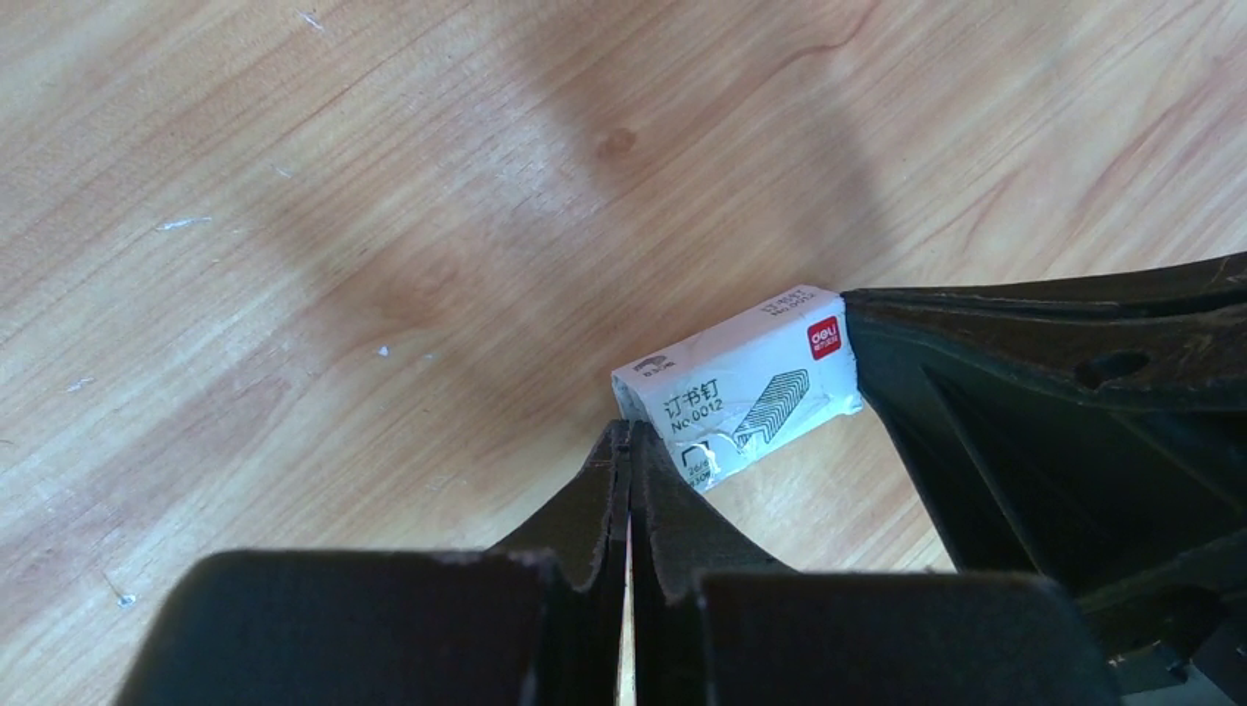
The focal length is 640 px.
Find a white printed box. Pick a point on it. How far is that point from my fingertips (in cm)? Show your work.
Where the fingertips would meet: at (629, 433), depth ≈ 14.9 cm
White printed box: at (738, 389), depth ≈ 14.0 cm
Ahead = object depth - fingertip depth = 14.0 - 14.9 = -0.9 cm
Right of the fingertips ≈ 2.4 cm
Down from the fingertips ≈ -1.1 cm
Straight-line distance = sqrt(ahead^2 + right^2 + down^2) = sqrt((-0.9)^2 + 2.4^2 + (-1.1)^2) = 2.8 cm
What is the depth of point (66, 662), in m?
0.12
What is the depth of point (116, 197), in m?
0.10
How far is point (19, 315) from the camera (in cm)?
10.5
